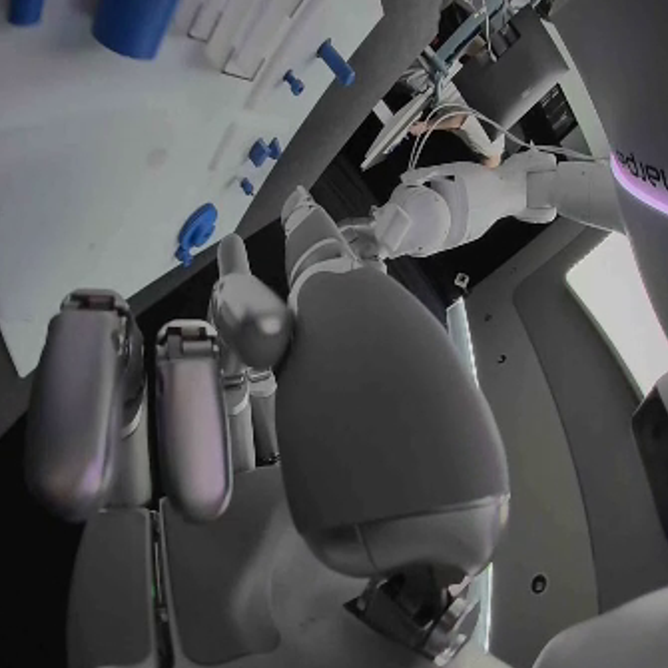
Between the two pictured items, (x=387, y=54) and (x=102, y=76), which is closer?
(x=102, y=76)

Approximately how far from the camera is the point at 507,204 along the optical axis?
0.423 m

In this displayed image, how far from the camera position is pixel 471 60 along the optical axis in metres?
1.005

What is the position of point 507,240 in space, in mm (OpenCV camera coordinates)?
(2041, -817, 2722)

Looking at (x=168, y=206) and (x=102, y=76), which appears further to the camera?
(x=168, y=206)

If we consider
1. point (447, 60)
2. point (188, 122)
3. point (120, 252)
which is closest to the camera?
point (188, 122)

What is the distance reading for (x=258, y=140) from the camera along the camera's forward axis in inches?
10.30

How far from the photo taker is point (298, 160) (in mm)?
483

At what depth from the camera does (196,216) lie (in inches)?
10.86

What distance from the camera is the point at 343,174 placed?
2206 mm

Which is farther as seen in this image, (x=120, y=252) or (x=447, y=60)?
(x=447, y=60)

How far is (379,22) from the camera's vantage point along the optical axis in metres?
0.268

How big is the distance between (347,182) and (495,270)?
1980 mm

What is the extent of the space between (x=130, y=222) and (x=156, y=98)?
0.103 meters

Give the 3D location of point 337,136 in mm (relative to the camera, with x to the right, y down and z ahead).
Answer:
(19, -381, 580)

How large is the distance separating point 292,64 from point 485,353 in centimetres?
267.6

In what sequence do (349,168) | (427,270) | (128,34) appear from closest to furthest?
(128,34) → (349,168) → (427,270)

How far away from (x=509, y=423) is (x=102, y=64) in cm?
236.0

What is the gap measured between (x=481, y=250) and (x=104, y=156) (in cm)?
349.8

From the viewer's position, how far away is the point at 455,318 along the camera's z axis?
3014mm

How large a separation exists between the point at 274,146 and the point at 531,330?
252.6cm

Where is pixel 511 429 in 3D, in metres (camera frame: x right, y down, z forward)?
(1.336, 0.585, 1.763)

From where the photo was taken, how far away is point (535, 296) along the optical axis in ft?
7.118
